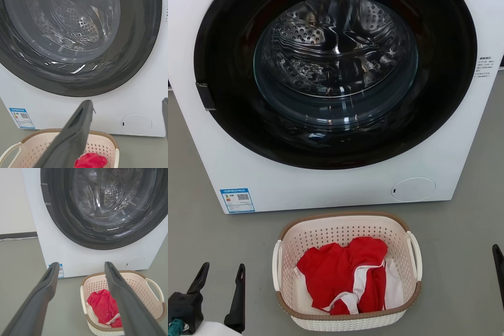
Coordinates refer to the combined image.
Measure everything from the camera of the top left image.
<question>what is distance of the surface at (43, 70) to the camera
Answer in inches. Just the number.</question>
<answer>22.7</answer>
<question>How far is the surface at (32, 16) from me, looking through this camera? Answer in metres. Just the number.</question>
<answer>0.556</answer>
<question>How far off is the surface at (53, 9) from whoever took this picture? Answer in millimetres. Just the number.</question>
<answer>535</answer>
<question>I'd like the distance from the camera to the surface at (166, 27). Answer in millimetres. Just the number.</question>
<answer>419</answer>
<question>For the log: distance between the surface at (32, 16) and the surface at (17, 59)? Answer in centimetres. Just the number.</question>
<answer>13.5</answer>
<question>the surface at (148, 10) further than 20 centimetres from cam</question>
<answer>yep</answer>
